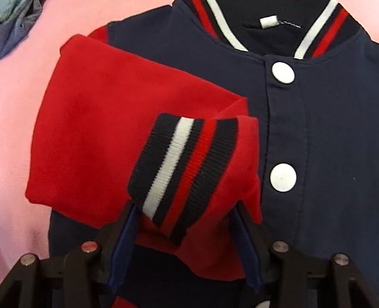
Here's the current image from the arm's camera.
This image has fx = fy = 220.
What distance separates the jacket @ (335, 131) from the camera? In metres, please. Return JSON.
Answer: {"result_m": 0.118}
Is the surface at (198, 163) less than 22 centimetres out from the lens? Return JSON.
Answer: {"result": true}
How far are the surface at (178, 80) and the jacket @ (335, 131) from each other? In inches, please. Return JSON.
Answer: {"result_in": 4.3}
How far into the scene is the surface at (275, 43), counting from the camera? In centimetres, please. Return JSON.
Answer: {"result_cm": 13.8}
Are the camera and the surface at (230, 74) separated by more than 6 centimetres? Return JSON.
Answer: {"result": true}
